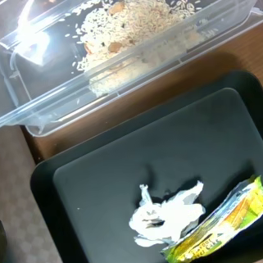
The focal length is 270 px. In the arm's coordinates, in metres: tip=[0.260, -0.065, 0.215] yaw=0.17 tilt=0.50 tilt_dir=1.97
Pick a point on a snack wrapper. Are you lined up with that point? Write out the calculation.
Snack wrapper: at (221, 225)
Spot straight below the gripper: (156, 185)
Error right in the picture ≈ 0.070 m
Error up in the picture ≈ -0.040 m
Picture right, in the arm's axes = (cos(yaw), sin(yaw)) = (cos(0.17), sin(0.17)) = (0.986, 0.169)
Picture up, in the arm's axes = (-sin(yaw), cos(yaw)) = (-0.169, 0.986)
Move = error right × picture right + error up × picture up = 0.070 × (0.986, 0.169) + (-0.040) × (-0.169, 0.986) = (0.076, -0.028) m
Target = tip + move = (0.260, -0.065) + (0.076, -0.028) = (0.336, -0.093) m
Length of the move = √(0.076² + (-0.028)²) = 0.081 m
Lined up (within 0.02 m)? 0.081 ≥ 0.02, so no
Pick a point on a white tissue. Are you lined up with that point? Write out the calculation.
White tissue: at (164, 214)
Spot straight below the gripper: (156, 185)
Error right in the picture ≈ 0.009 m
Error up in the picture ≈ -0.032 m
Picture right, in the arm's axes = (cos(yaw), sin(yaw)) = (cos(0.17), sin(0.17)) = (0.986, 0.169)
Picture up, in the arm's axes = (-sin(yaw), cos(yaw)) = (-0.169, 0.986)
Move = error right × picture right + error up × picture up = 0.009 × (0.986, 0.169) + (-0.032) × (-0.169, 0.986) = (0.014, -0.030) m
Target = tip + move = (0.260, -0.065) + (0.014, -0.030) = (0.274, -0.095) m
Length of the move = √(0.014² + (-0.030)²) = 0.033 m
Lined up (within 0.02 m)? 0.033 ≥ 0.02, so no
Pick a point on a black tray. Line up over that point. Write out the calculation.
Black tray: at (103, 180)
Spot straight below the gripper: (156, 185)
Error right in the picture ≈ -0.065 m
Error up in the picture ≈ 0.005 m
Picture right, in the arm's axes = (cos(yaw), sin(yaw)) = (cos(0.17), sin(0.17)) = (0.986, 0.169)
Picture up, in the arm's axes = (-sin(yaw), cos(yaw)) = (-0.169, 0.986)
Move = error right × picture right + error up × picture up = -0.065 × (0.986, 0.169) + 0.005 × (-0.169, 0.986) = (-0.065, -0.006) m
Target = tip + move = (0.260, -0.065) + (-0.065, -0.006) = (0.195, -0.071) m
Length of the move = √((-0.065)² + (-0.006)²) = 0.065 m
Lined up already (within 0.02 m)? 0.065 ≥ 0.02, so no
